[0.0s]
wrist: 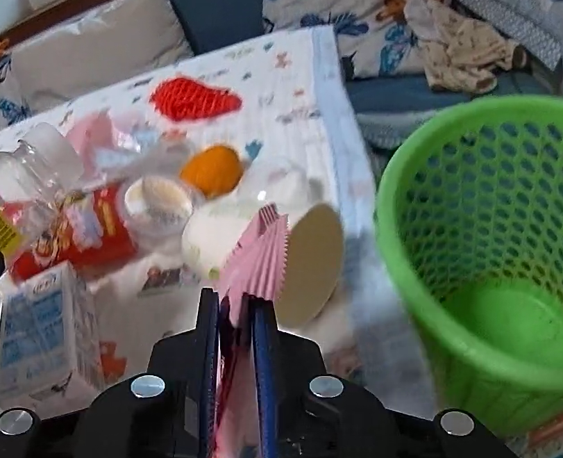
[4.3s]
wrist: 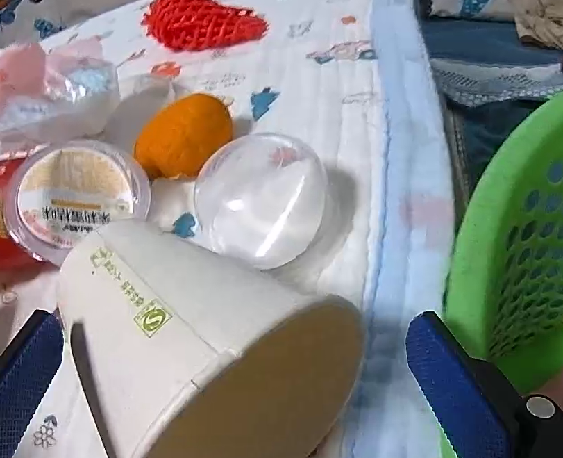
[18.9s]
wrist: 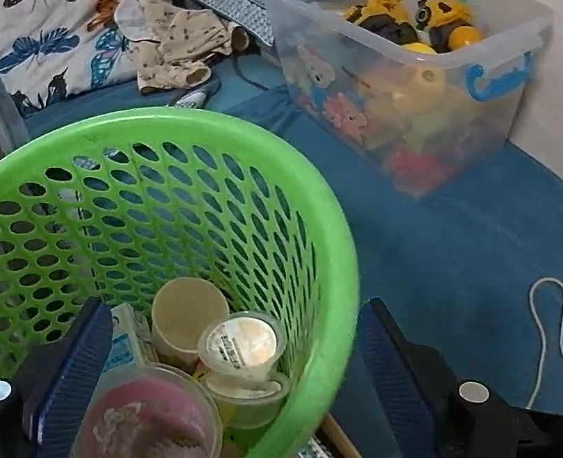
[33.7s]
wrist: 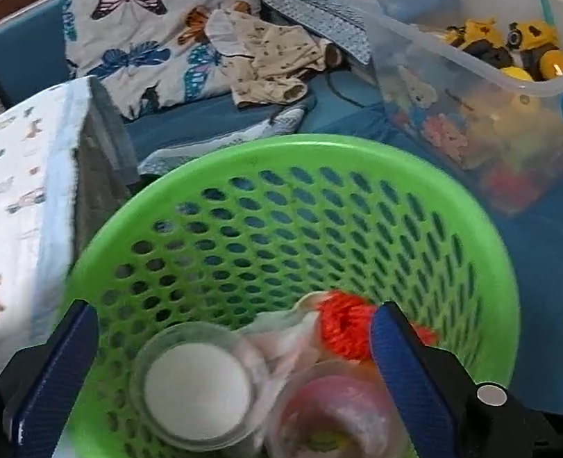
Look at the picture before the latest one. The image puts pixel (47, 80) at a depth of 93.2 cm.
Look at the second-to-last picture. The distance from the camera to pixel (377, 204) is 60.5 cm.
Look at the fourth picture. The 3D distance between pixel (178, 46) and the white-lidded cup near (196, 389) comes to 99.7 cm.
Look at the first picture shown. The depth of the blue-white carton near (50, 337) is 23.3 cm.
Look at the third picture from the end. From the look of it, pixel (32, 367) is 8.8 cm from the camera.
